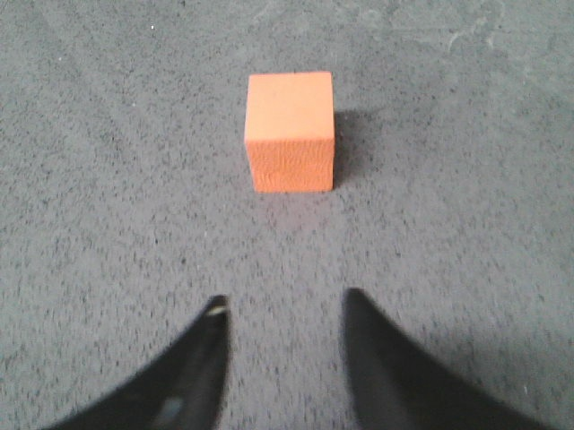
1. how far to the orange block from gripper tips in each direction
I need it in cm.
Left: 0.1 centimeters, up: 2.0 centimeters, forward: 19.8 centimeters.
